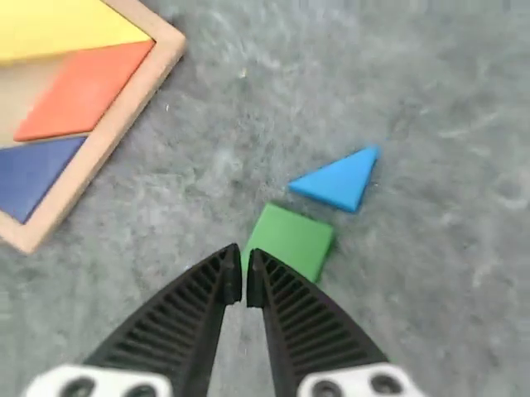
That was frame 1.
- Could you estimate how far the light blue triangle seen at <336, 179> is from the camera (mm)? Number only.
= 178
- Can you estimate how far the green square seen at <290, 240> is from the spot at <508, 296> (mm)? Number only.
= 123
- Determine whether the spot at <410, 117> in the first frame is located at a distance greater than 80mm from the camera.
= Yes.
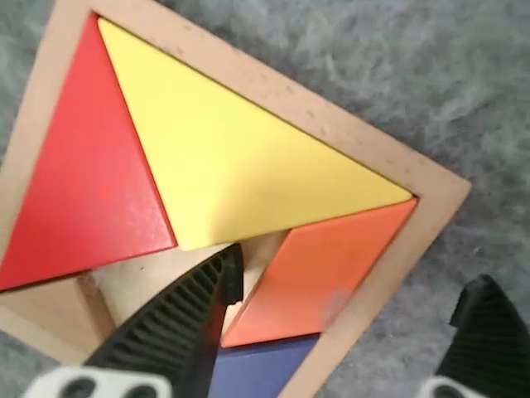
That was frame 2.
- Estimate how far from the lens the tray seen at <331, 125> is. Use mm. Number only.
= 98
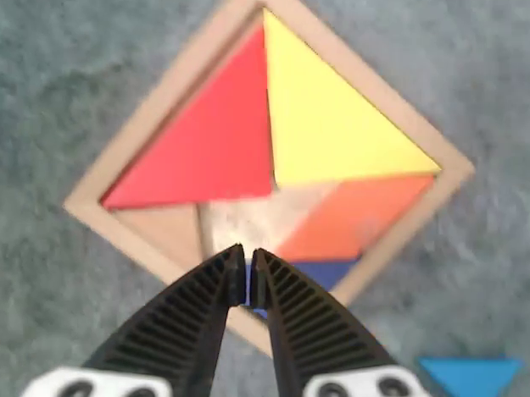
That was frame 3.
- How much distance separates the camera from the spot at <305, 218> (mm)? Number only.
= 165
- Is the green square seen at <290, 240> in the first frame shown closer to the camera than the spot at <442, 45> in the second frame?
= No.
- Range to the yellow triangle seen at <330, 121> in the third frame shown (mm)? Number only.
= 155
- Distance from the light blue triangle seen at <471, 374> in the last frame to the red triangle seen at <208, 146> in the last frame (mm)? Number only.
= 158
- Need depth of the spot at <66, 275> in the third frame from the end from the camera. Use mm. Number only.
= 179
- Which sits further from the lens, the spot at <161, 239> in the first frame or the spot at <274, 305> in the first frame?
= spot at <161, 239> in the first frame
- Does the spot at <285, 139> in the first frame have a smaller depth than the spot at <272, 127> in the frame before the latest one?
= No.
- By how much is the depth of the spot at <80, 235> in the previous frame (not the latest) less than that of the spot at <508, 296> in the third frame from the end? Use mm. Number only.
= 87
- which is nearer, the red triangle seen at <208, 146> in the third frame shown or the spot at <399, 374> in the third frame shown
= spot at <399, 374> in the third frame shown
